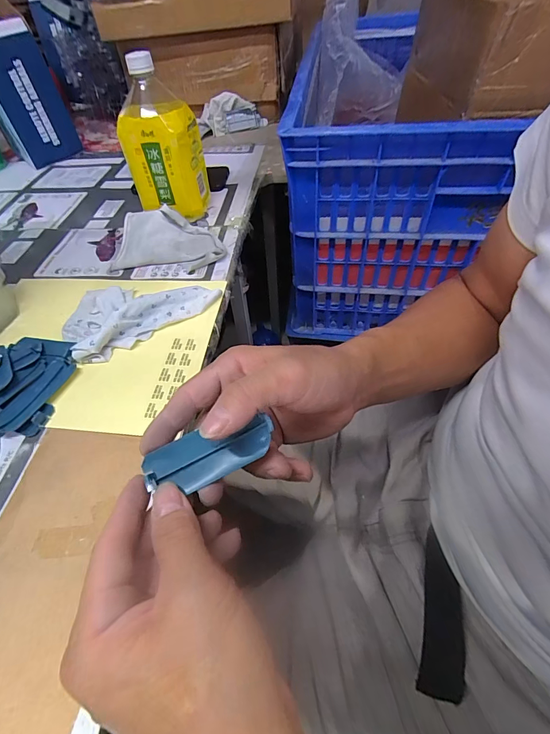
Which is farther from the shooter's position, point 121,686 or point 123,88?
point 123,88

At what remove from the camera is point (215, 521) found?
0.766ft

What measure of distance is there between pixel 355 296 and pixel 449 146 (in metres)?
0.30

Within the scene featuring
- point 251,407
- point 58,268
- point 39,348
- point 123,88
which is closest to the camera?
point 251,407

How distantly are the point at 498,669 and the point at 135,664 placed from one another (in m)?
0.31

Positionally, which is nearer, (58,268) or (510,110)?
(58,268)

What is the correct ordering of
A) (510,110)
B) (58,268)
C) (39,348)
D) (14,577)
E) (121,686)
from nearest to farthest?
(121,686), (14,577), (39,348), (58,268), (510,110)

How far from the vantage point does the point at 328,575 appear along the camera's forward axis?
1.368 feet

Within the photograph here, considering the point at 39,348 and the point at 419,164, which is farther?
the point at 419,164

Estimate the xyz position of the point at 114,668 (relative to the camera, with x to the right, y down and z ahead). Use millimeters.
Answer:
(-66, 122, 155)

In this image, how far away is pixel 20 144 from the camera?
0.66 m

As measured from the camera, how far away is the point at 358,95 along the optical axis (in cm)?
88.3

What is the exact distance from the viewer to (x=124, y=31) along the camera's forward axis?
0.62m

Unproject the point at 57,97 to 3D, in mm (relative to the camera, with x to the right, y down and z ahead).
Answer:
(-438, -542, 656)

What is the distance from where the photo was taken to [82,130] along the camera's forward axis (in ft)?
2.79

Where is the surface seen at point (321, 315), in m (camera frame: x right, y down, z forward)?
(0.099, -0.116, 0.785)

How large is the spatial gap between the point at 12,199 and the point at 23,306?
33.6cm

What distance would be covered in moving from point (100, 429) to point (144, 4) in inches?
31.01

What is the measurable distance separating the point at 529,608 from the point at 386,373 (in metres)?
0.19

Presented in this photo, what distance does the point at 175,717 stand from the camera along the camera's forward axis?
0.15m

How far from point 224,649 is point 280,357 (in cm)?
14.9

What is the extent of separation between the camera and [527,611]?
0.29 meters

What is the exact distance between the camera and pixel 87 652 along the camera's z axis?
0.524 feet
